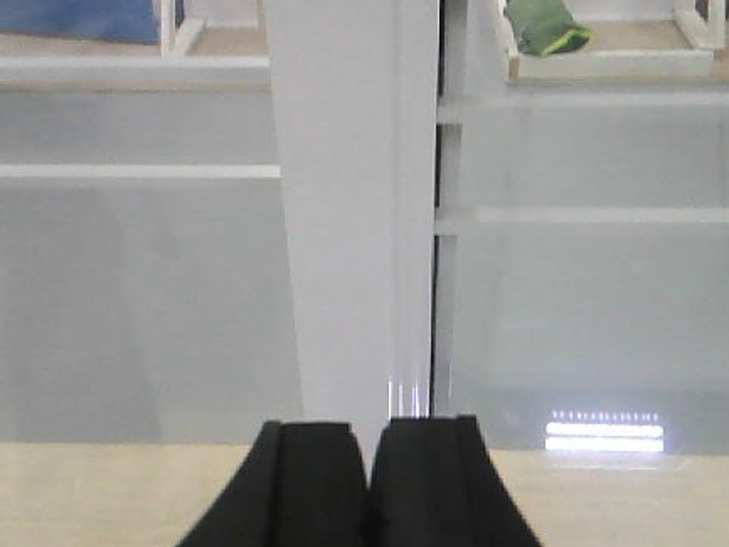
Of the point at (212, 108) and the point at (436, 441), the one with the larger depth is the point at (212, 108).
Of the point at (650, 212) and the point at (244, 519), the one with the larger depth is the point at (650, 212).
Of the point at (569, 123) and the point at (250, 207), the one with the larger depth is the point at (250, 207).
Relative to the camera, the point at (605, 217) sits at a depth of 45.1 cm.
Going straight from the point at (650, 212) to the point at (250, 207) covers 23.5 cm.
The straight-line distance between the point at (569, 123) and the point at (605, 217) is 5.8 cm.
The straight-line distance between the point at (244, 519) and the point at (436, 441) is 2.7 cm.
